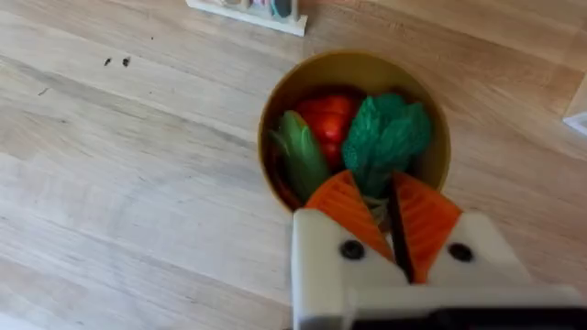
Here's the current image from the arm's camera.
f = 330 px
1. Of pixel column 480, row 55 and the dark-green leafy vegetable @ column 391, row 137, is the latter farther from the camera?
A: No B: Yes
A
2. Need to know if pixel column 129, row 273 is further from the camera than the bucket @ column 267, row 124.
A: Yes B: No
A
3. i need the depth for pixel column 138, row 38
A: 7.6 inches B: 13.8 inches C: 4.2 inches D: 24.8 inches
B
